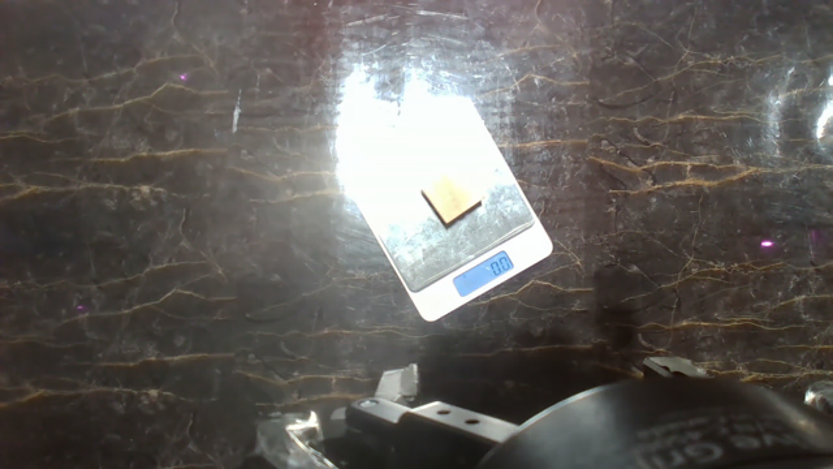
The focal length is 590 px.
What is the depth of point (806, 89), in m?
0.42
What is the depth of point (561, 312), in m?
0.42
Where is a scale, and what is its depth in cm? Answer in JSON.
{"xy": [414, 138], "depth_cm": 42.0}
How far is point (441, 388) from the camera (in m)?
0.42
